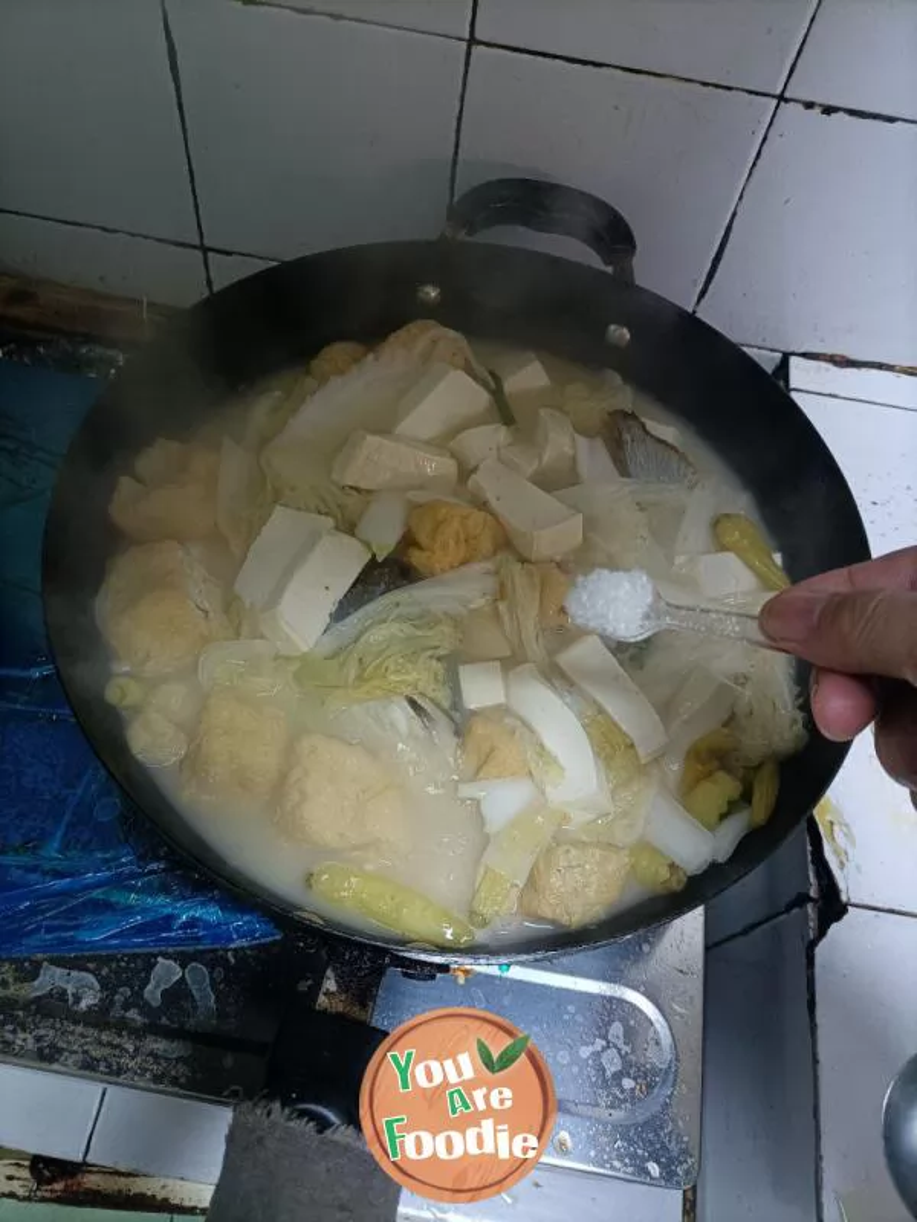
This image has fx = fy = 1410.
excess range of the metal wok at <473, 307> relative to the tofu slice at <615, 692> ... 92 mm
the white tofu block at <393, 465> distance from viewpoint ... 557 mm
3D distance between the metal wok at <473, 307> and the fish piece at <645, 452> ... 105 mm
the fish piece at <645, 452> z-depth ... 587 mm
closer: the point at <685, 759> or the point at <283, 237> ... The point at <685, 759>
